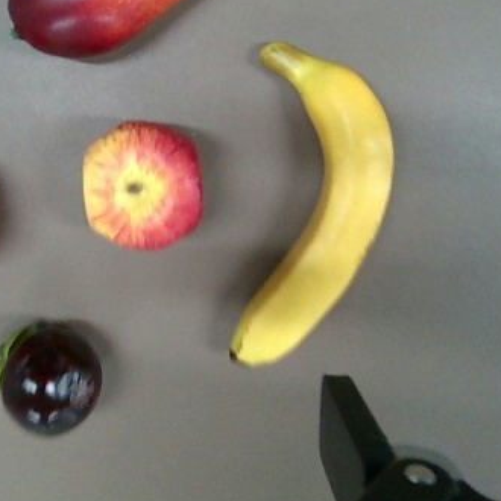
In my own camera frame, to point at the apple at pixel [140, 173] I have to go up.
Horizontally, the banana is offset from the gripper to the right.
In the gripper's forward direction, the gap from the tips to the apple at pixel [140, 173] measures 5.6 in.
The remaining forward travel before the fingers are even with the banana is 6.5 in.
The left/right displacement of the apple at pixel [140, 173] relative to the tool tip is 0.5 in to the left.
